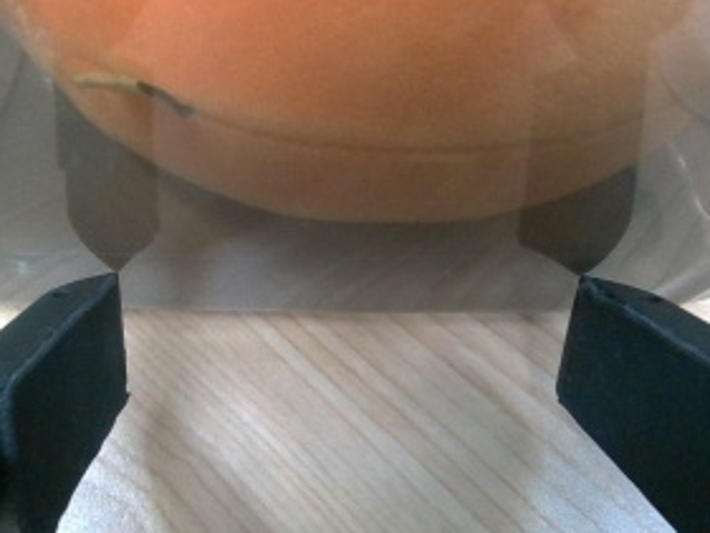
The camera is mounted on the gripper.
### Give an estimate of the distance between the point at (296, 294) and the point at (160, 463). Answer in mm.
Approximately 42 mm.

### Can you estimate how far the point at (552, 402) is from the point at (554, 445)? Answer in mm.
I get 9 mm.

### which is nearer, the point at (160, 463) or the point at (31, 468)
The point at (31, 468), it seems.

